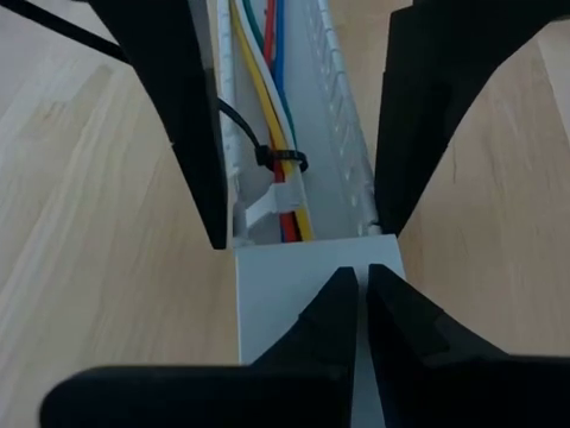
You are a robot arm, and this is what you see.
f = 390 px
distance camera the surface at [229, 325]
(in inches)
6.0 inches.
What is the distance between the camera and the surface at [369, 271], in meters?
0.098 meters.
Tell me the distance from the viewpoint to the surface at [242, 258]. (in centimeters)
11.1 centimeters.
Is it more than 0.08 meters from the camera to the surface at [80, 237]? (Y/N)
Y.
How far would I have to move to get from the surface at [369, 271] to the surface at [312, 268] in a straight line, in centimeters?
1.7 centimeters.
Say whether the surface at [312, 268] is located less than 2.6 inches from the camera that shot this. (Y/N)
N.
